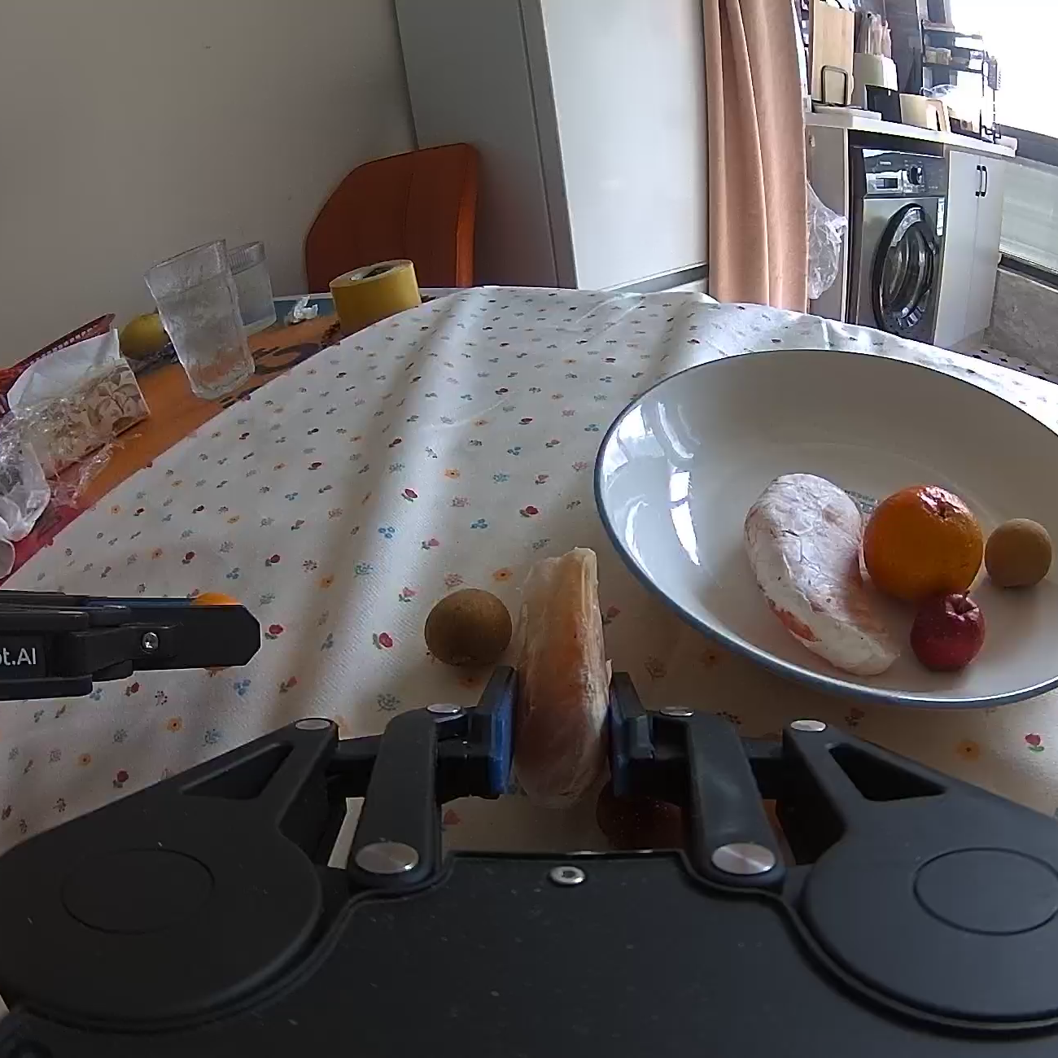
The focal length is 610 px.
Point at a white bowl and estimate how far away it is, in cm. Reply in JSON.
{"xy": [700, 446], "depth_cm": 25.1}
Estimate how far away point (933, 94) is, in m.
1.688
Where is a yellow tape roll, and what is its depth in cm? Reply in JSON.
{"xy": [374, 291], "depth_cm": 47.9}
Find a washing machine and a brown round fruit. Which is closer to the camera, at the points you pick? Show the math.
Washing machine: pixel (898, 192), depth ≈ 130.8 cm
Brown round fruit: pixel (469, 626), depth ≈ 18.6 cm
Comparison: 18.6 < 130.8
Closer to the camera: brown round fruit
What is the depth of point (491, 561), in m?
0.237
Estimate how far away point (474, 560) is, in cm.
23.8
